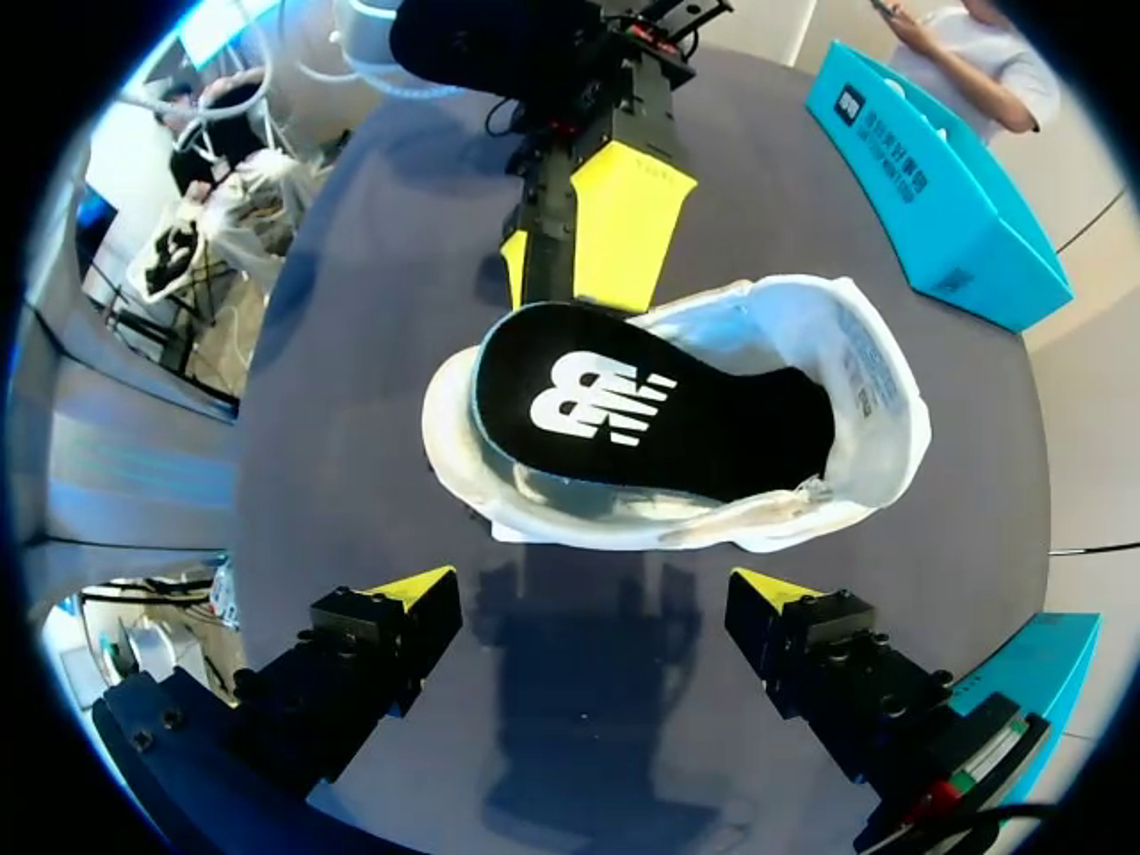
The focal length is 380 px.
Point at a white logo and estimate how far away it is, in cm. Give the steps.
Location: (599, 401)
Endpoints: (589, 437), (615, 361)
Size in pixels = sqrt((615 - 589)^2 + (437 - 361)^2) = 80 px
True size: about 2.8 cm
Depth = focal length * true size / size in pixels = 380 * 2.8 / 80 = 13.3 cm
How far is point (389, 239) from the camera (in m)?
0.26
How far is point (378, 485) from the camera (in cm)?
21.5
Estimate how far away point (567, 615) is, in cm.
20.1
